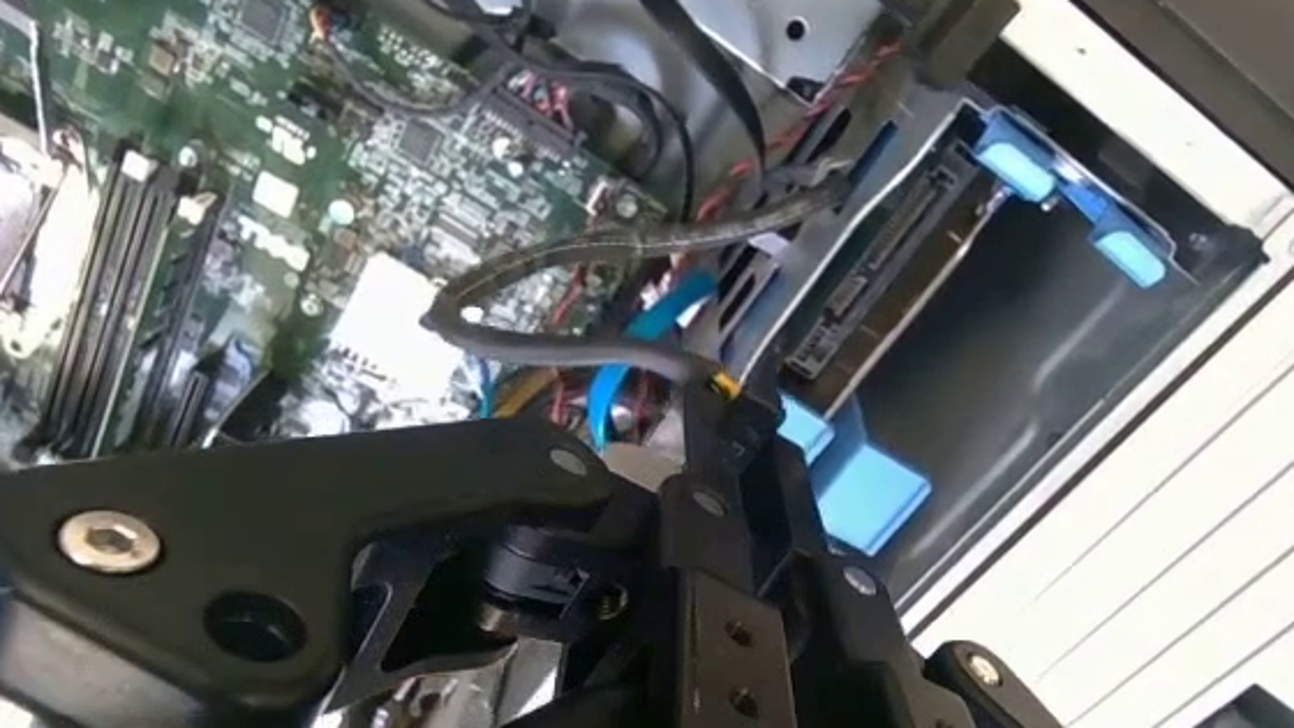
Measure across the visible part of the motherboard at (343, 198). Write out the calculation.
True span ≈ 22.3 cm
Edges: (35, 198), (650, 198)
Span in pixels = 650 - 35 = 615 px
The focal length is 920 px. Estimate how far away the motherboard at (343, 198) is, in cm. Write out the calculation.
Depth = focal length * true span / span in pixels = 920 * 22.3 / 615 = 33.4 cm
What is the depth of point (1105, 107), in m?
0.165
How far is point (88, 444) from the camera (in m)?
0.365
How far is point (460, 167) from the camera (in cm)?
32.0
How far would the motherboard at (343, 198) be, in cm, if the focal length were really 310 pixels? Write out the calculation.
Depth = focal length * true span / span in pixels = 310 * 22.3 / 615 = 11.2 cm
